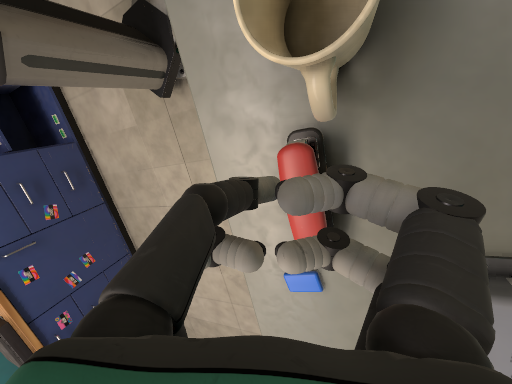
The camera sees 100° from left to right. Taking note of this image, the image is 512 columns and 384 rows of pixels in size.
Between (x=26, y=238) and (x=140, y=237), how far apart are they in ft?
2.40

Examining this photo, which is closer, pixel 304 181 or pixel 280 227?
pixel 304 181

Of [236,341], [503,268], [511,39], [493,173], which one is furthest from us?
[503,268]

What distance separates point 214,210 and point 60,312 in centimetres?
209.6

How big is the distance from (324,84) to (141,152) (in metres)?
1.67

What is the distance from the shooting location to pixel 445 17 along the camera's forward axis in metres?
0.16

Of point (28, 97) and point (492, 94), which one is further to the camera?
point (28, 97)

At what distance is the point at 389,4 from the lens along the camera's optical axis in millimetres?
168

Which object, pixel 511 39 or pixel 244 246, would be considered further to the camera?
pixel 511 39

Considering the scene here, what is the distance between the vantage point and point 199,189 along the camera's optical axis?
0.08 m

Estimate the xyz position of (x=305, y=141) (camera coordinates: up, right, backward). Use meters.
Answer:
(0.045, 0.044, -0.191)

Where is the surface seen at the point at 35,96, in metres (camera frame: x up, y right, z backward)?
(0.711, -1.642, -1.604)

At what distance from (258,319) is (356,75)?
387 millimetres

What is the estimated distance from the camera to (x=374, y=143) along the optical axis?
0.681 ft

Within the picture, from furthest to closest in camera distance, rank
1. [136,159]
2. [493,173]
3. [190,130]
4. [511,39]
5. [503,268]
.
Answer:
[136,159] > [190,130] > [503,268] > [493,173] > [511,39]

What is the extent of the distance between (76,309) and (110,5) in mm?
1986

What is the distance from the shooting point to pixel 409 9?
165 millimetres

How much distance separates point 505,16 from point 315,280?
291 mm

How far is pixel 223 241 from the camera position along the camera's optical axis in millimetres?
111

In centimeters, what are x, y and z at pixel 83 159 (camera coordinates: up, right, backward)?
(25.0, -132.9, -166.0)

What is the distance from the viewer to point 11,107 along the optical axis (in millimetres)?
1734

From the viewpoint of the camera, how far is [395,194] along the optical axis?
0.249ft

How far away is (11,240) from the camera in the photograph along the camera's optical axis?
1294 mm
